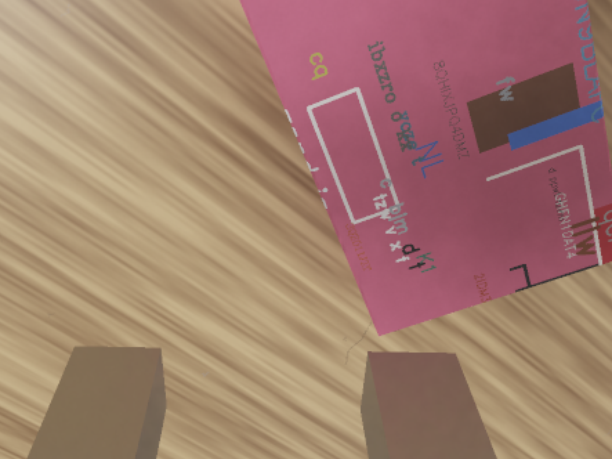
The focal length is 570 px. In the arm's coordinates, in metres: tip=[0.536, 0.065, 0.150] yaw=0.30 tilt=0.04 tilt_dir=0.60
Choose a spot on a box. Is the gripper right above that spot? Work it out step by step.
Box: at (430, 62)
Going straight down, the gripper lands at: (255, 155)
Offset right in the image ~ 0.041 m
Offset up in the image ~ 0.033 m
Image right, in the arm's axes = (cos(yaw), sin(yaw)) = (cos(0.30), sin(0.30)) = (0.955, 0.296)
Image up, in the arm's axes = (-sin(yaw), cos(yaw)) = (-0.296, 0.955)
Move = offset right * image right + offset up * image up = 0.041 * (0.955, 0.296) + 0.033 * (-0.296, 0.955) = (0.029, 0.044) m
Target = tip + move = (0.536, 0.065) + (0.029, 0.044) = (0.565, 0.109) m
Length of the move = sqrt(0.029**2 + 0.044**2) = 0.053 m
Lined up (within 0.02 m)? 0.053 >= 0.02, so no
